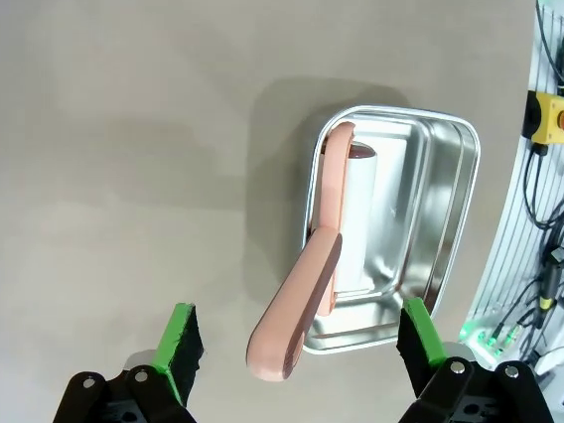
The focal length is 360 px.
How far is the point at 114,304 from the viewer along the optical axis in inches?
10.41

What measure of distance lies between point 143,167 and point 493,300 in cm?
67.9

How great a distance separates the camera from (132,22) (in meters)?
0.193

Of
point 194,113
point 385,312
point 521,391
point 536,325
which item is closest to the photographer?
point 521,391

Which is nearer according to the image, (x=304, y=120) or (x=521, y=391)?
(x=521, y=391)

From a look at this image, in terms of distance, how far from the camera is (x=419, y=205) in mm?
289

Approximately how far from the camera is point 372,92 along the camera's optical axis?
0.251 m

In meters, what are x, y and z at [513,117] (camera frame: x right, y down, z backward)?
(0.225, -0.092, -0.293)

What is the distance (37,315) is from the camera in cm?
25.0

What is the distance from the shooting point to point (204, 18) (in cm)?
20.4

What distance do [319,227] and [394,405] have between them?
351 mm

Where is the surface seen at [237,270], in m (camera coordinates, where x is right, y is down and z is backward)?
(-0.035, 0.046, -0.280)

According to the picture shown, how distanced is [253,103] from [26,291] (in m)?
0.236

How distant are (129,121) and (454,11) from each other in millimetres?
262

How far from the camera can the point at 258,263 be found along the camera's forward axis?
28.3 cm

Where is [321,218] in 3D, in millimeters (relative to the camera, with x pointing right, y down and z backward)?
(24, 4, -217)

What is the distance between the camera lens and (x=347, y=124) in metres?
0.202

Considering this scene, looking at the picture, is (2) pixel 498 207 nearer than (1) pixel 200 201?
No

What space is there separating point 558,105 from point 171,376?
1.927 ft

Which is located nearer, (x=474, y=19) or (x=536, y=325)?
(x=474, y=19)

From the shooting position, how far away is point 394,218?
0.299m

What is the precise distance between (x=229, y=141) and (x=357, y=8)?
132 mm

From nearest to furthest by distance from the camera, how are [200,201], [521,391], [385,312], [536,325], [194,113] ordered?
[521,391] < [194,113] < [200,201] < [385,312] < [536,325]
